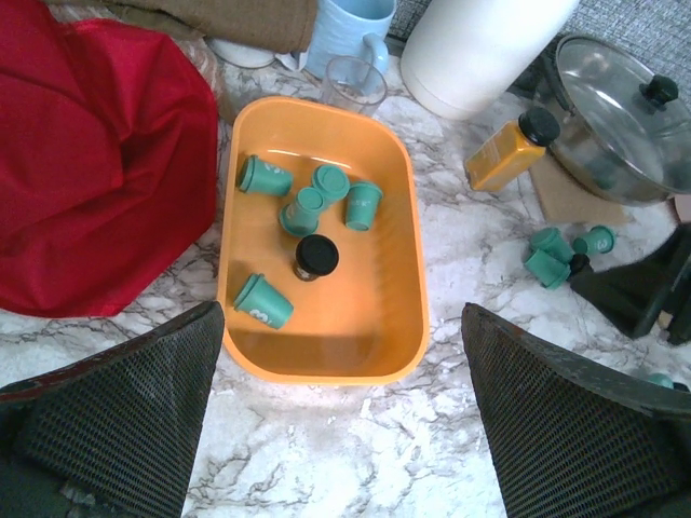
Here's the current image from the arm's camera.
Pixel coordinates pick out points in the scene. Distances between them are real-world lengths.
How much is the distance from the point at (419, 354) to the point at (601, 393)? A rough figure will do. Somewhere around 25 cm.
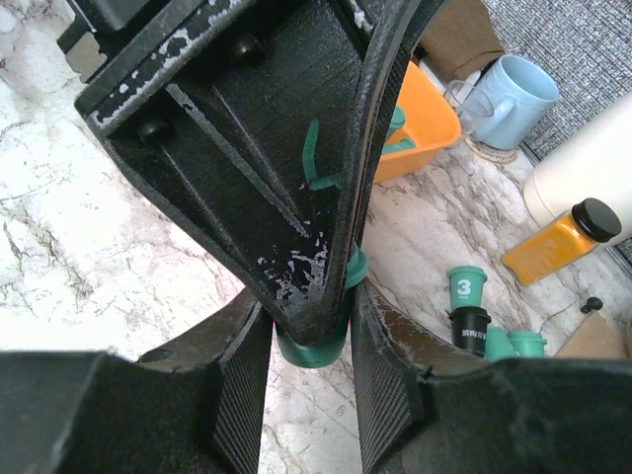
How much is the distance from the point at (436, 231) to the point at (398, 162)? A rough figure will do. Somewhere around 9 cm.
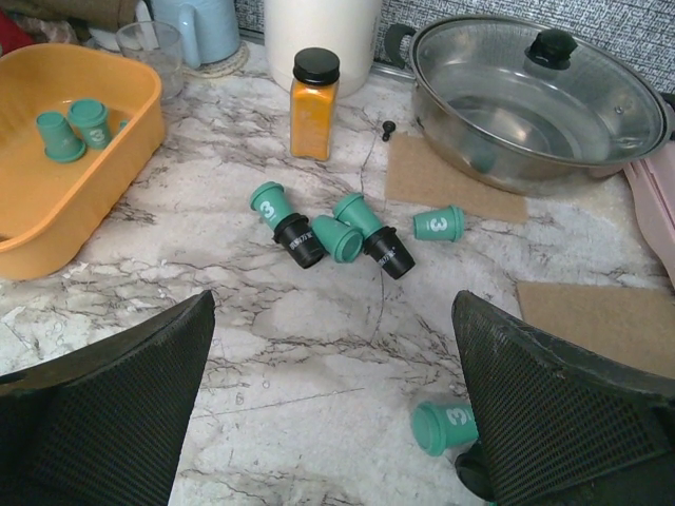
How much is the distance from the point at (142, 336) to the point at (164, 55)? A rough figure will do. Somewhere around 42 cm.
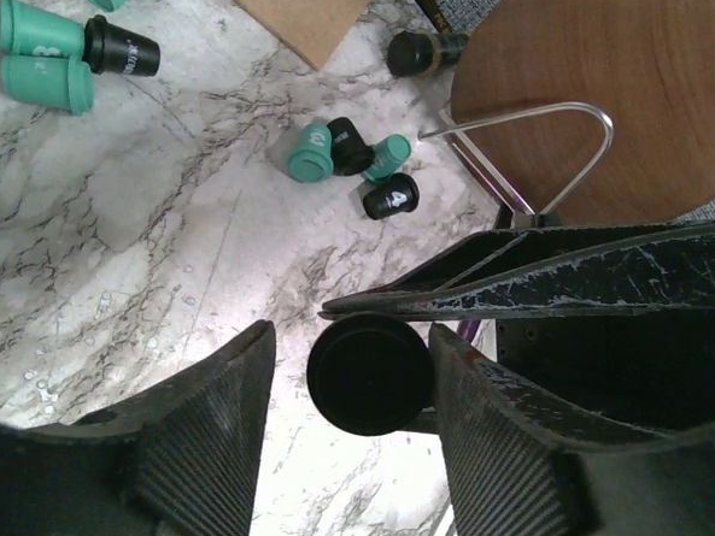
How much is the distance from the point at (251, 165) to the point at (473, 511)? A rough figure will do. Somewhere around 33 cm.
